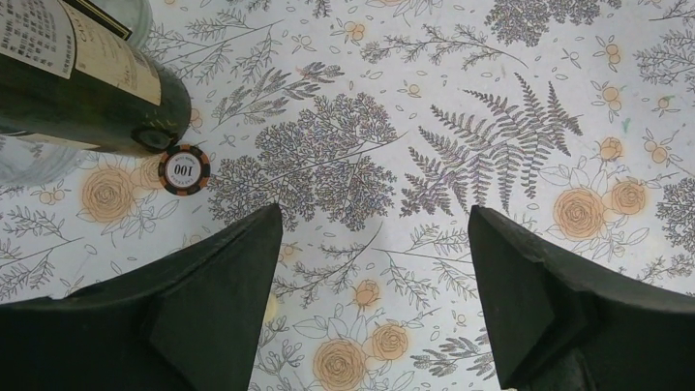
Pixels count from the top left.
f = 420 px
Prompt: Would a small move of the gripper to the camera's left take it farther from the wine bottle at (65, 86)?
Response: No

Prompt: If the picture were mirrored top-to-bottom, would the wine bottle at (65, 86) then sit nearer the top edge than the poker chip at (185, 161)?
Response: No

